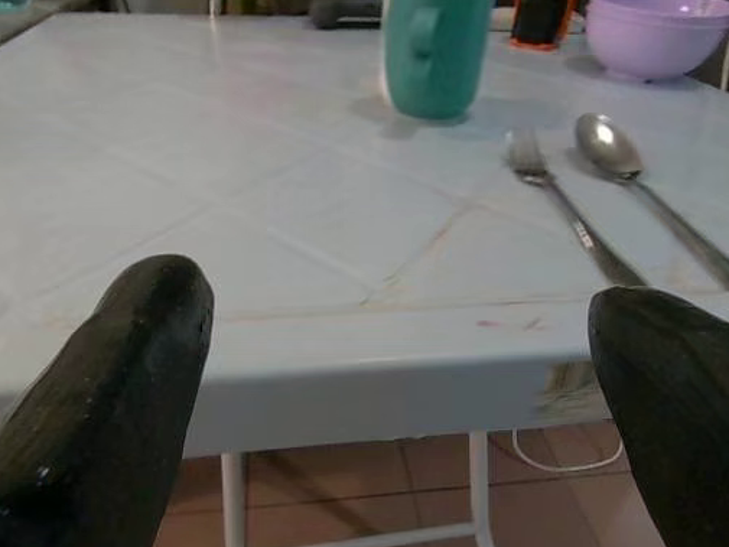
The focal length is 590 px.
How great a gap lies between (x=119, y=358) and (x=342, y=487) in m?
0.949

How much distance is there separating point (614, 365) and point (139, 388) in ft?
0.230

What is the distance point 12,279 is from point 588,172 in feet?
1.065

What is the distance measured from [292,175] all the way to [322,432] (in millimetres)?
173

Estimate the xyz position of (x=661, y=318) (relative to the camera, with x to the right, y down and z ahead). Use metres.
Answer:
(0.042, 0.006, 0.083)

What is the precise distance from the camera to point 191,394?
0.094 m

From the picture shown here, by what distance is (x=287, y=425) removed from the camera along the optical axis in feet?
0.686

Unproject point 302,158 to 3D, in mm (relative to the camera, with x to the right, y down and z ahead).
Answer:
(-39, -73, 366)

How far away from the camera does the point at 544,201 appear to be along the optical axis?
13.11 inches

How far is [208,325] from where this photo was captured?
103 mm

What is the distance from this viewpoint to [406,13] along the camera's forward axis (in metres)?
0.386

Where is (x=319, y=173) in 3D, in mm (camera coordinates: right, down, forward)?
(-26, -59, 346)

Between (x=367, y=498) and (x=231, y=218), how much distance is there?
29.88 inches

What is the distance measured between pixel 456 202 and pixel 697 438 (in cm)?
26.2

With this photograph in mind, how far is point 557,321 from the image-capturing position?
237 millimetres

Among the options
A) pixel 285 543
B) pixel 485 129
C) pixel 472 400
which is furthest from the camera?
pixel 285 543

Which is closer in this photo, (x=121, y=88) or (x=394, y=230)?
(x=394, y=230)

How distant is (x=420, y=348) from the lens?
216mm

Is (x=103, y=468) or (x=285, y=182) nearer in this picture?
(x=103, y=468)

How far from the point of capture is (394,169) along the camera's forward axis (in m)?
0.359

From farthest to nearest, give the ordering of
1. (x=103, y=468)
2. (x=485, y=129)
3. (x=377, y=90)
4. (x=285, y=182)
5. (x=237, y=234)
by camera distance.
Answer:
1. (x=377, y=90)
2. (x=485, y=129)
3. (x=285, y=182)
4. (x=237, y=234)
5. (x=103, y=468)

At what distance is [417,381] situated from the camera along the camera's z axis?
21.3 centimetres
